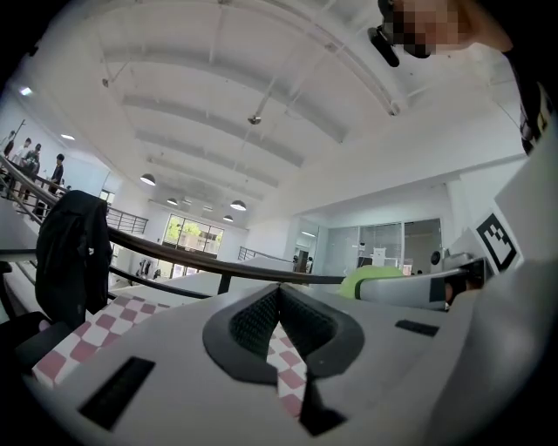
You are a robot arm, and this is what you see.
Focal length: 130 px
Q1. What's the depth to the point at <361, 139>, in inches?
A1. About 75.3 inches

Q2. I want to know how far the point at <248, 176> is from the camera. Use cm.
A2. About 428.2 centimetres

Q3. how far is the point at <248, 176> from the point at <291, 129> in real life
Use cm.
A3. About 225.7 centimetres

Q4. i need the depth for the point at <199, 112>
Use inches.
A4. About 94.5 inches

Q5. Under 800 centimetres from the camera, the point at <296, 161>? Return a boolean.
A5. True

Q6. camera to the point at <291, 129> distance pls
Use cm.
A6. About 249.3 centimetres

